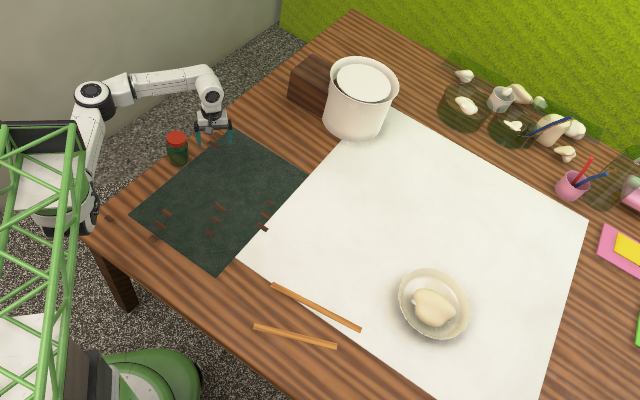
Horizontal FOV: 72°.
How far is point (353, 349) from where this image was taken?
143.2cm

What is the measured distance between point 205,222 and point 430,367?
91.9 cm

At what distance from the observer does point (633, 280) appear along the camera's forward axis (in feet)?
5.94

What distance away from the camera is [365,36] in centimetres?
244.3

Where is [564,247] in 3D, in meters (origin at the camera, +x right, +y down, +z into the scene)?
(1.021, 0.198, 1.832)

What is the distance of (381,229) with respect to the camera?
1.71 m

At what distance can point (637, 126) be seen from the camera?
2.56m

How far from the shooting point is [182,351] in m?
2.01

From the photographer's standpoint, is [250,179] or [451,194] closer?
[250,179]

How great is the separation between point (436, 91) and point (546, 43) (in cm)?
82.3

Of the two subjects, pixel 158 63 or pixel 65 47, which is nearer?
pixel 65 47

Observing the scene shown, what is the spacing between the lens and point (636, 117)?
8.300 feet

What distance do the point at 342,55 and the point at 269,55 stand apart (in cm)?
117.9

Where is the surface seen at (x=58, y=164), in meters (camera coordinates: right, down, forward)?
(-0.593, -0.081, 0.995)

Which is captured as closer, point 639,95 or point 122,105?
point 122,105

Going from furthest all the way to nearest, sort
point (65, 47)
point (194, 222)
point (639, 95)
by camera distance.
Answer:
point (639, 95) → point (65, 47) → point (194, 222)

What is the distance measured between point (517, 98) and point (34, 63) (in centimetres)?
230.8

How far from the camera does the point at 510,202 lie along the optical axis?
6.300ft

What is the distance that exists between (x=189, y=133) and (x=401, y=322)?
185.6cm

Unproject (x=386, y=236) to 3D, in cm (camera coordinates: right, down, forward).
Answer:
(25.8, 14.1, 169.8)

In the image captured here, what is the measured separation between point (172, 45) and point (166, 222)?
1.53 metres

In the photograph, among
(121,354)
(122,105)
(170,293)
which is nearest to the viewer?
(122,105)

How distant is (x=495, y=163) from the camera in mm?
2055
